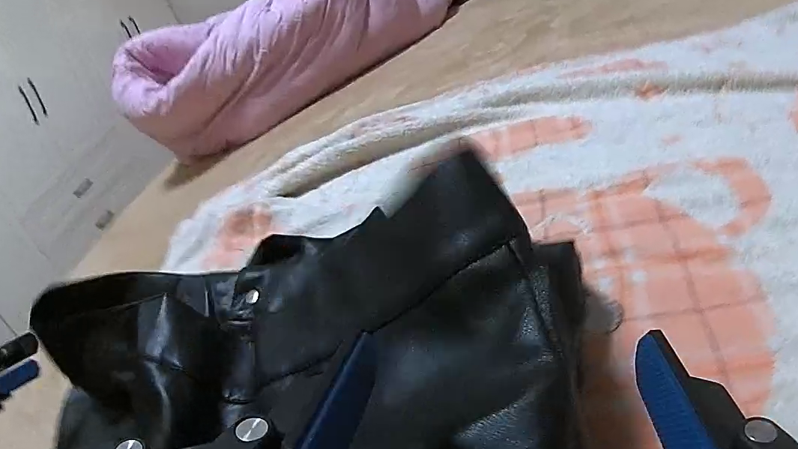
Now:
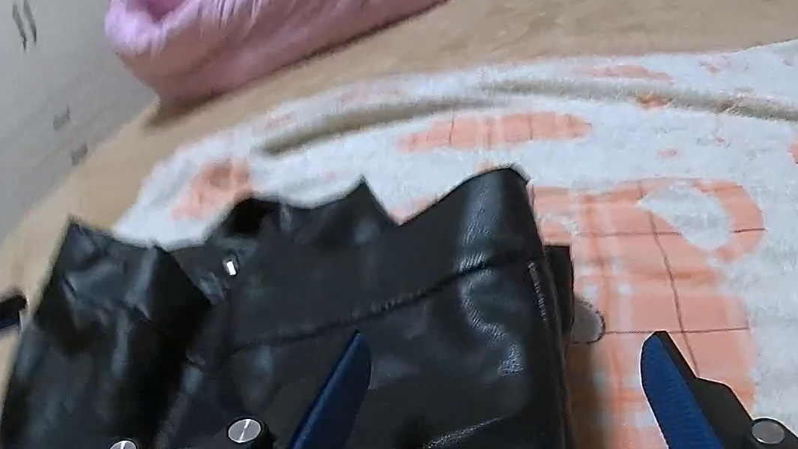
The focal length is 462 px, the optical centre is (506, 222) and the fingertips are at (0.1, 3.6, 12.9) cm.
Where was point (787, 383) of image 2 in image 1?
out of view
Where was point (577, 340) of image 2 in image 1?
[593, 331]
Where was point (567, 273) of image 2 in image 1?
[573, 264]
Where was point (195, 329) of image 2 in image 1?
[226, 368]
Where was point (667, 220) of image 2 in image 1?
[674, 204]
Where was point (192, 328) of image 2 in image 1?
[222, 368]
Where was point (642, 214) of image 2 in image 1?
[649, 202]
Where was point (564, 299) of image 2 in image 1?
[569, 289]
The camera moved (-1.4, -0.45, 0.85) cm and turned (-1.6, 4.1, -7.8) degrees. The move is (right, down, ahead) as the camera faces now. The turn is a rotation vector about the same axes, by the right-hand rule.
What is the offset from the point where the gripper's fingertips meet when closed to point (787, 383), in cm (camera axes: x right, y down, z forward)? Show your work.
In image 1: out of view, so can't triangulate
Estimated depth ≈ 17.6 cm
Right of the camera ≈ 13.1 cm
Down from the camera ≈ 7.5 cm
From the fingertips = (right, down, depth) - fingertips = (13.1, 7.5, 17.6) - (0.1, 3.6, 12.9) = (13.0, 3.9, 4.7) cm
Between the fingers? no
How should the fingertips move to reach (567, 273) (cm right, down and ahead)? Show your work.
In image 1: (573, 264)
Lens distortion: small
With the camera's turn undone = (573, 264) rotated by (1.6, -4.1, 7.8) degrees = (534, 257)
Parallax in x = 534 - 567 = -33 px
Pixels from centre = 534 - 506 = 28 px
Depth = (focal length × move right - pixels from centre × move ahead) / parallax = (462 × (-1.4) - 28 × 0.85) / (-33) = (-646.8 - 23.8) / (-33) = -670.6 / (-33) = 20.3 cm
Right of the camera = (x - centre x) × depth / focal length = (567 - 506) × 20.3 / 462 = 2.7 cm
Down from the camera = (y - centre y) × depth / focal length = (273 - 222) × 20.3 / 462 = 2.2 cm
From the fingertips = (right, down, depth) - fingertips = (2.7, 2.2, 20.3) - (0.1, 3.6, 12.9) = (2.6, -1.4, 7.4) cm
Between the fingers? no
